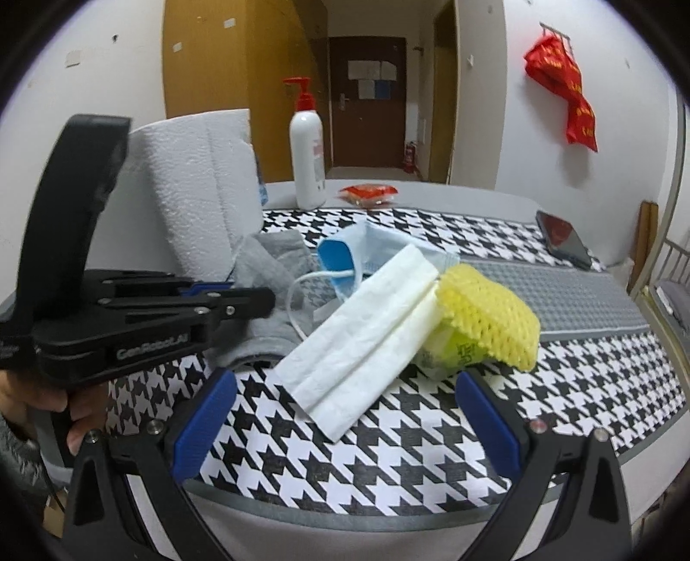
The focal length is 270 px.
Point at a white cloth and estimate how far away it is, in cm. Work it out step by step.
Position in the image: (350, 359)
Opposite edges: (339, 308), (401, 372)
Apparent span = √((401 − 339)² + (372 − 308)²) = 89 px
Actual span ≈ 4.9 cm
Depth = focal length × actual span ÷ apparent span = 270 × 4.9 ÷ 89 = 14.9 cm
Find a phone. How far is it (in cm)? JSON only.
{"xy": [564, 244], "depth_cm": 27.8}
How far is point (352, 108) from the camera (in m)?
3.022
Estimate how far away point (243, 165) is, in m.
0.252
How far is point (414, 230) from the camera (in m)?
0.316
